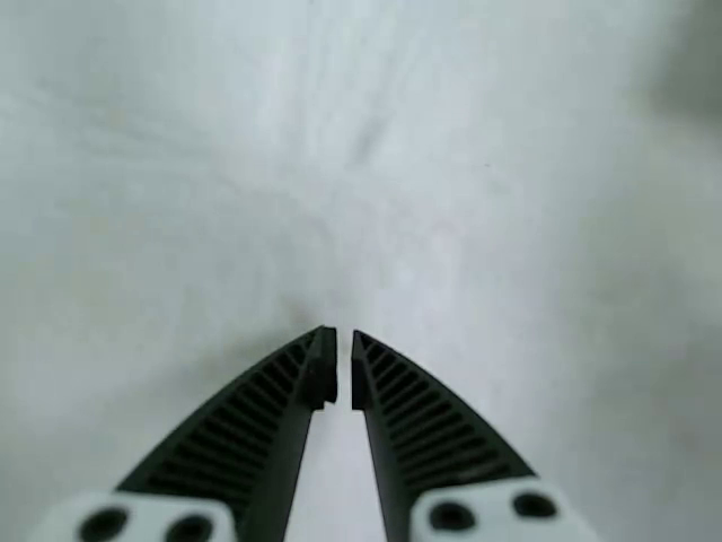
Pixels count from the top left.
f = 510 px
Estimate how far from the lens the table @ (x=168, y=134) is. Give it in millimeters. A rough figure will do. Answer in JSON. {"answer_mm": 139}
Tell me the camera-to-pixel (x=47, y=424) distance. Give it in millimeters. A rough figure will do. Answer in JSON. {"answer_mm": 138}
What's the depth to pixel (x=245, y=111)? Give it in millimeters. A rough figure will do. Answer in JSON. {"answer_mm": 139}
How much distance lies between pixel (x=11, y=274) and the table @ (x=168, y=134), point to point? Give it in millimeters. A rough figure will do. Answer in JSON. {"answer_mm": 57}
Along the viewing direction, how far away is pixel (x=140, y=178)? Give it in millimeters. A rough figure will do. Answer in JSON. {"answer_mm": 139}
